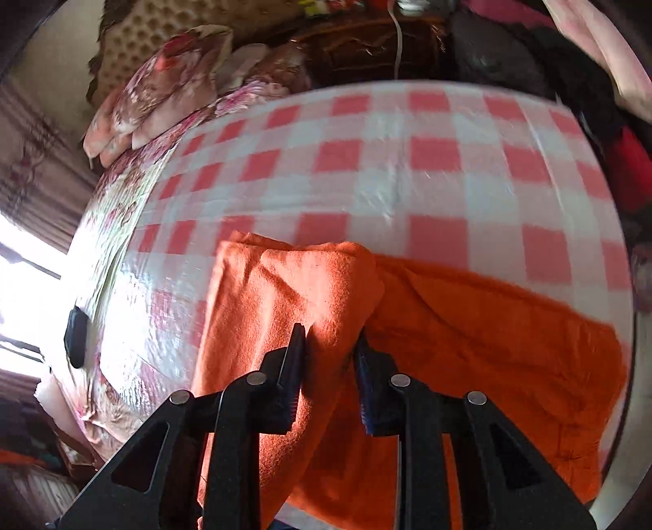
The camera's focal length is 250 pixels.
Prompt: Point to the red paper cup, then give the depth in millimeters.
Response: Not in frame

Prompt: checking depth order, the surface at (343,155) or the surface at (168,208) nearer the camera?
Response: The surface at (343,155)

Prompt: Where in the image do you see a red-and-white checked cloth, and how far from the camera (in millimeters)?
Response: (408,163), 246 millimetres

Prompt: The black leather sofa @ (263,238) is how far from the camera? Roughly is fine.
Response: Not in this picture

